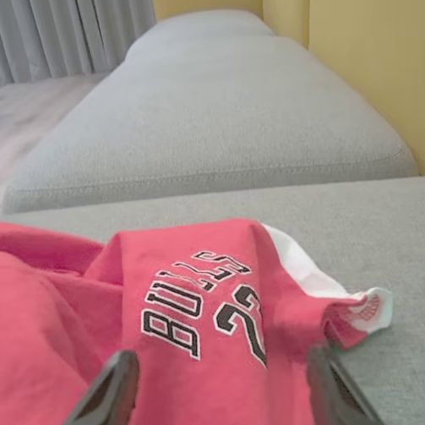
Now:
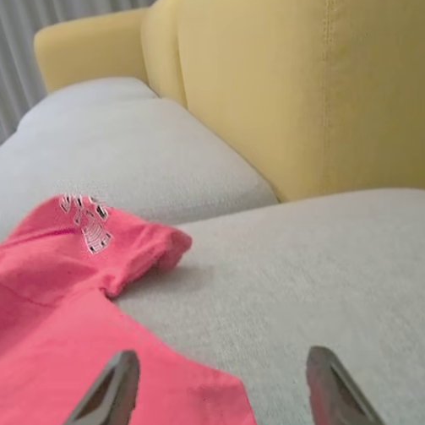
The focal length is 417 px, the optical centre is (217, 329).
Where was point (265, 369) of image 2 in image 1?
out of view
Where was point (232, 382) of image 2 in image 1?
moved
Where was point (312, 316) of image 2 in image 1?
out of view
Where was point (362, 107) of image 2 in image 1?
out of view
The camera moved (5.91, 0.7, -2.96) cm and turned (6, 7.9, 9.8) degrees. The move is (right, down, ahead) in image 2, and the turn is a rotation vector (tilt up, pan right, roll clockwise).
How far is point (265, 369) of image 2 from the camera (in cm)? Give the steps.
Same point in image 1: out of view, so can't triangulate
Depth by eye ≈ 21.4 cm
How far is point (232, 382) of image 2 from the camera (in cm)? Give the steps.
Same point in image 1: it moved, so can't triangulate
Depth by eye ≈ 17.4 cm
